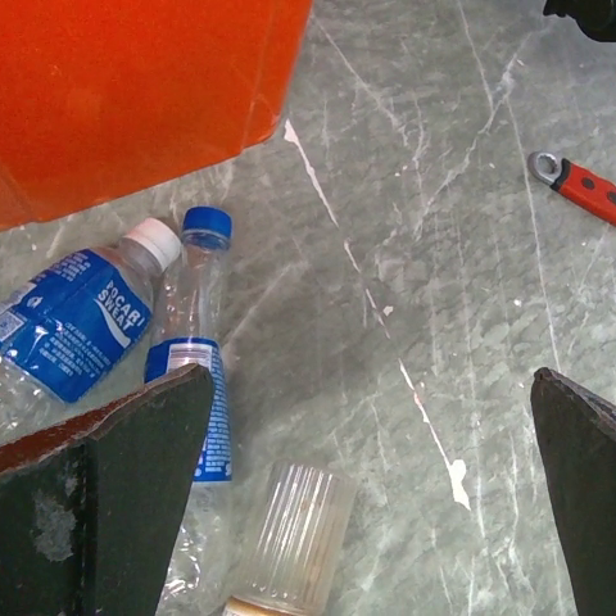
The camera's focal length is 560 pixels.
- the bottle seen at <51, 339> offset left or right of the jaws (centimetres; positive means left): +17.2
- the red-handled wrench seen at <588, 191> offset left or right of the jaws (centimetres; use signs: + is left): -18.1
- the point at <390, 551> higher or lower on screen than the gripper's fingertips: lower
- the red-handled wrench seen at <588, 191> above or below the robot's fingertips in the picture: above
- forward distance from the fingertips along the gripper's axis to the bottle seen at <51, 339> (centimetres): 8.7
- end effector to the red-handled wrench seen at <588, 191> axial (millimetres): 323
